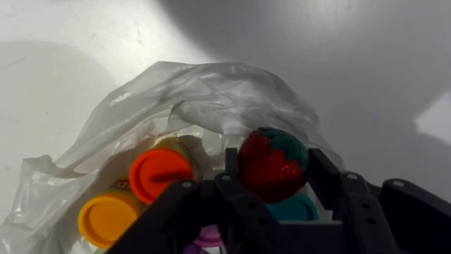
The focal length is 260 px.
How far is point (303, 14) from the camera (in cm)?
22.7
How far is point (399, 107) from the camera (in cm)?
25.4
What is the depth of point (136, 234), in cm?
8.8
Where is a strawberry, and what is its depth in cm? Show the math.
Pixel: (273, 155)
Opposite edges: (243, 142), (301, 186)
Size in pixels = √((301 − 243)² + (186 − 142)²) = 73 px
Actual size ≈ 4.2 cm
Depth = focal length × actual size / size in pixels = 260 × 4.2 / 73 = 15.0 cm
